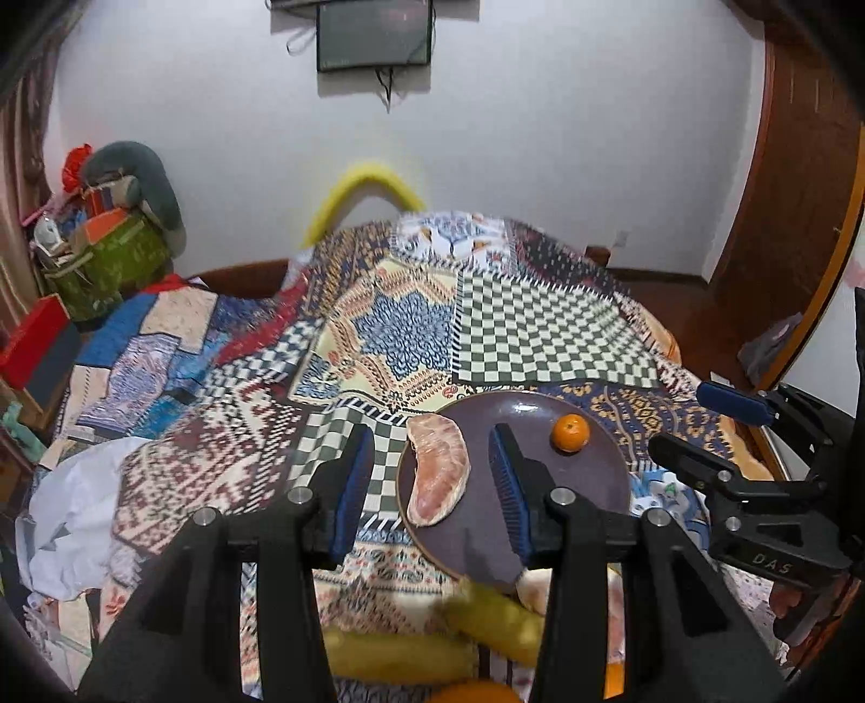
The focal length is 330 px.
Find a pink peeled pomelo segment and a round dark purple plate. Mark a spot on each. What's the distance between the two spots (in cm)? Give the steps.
Pink peeled pomelo segment: at (438, 476), depth ≈ 23.8 cm
Round dark purple plate: at (594, 481), depth ≈ 24.5 cm
Offset across the image ≈ 13.6 cm
Depth offset = 24.5 − 23.8 = 0.7 cm
Total distance = √(offset across the image² + depth offset²) = √(13.6² + 0.7²) = 13.6 cm
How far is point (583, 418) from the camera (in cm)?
27.2
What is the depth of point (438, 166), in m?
1.168
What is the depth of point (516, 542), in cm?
7.1
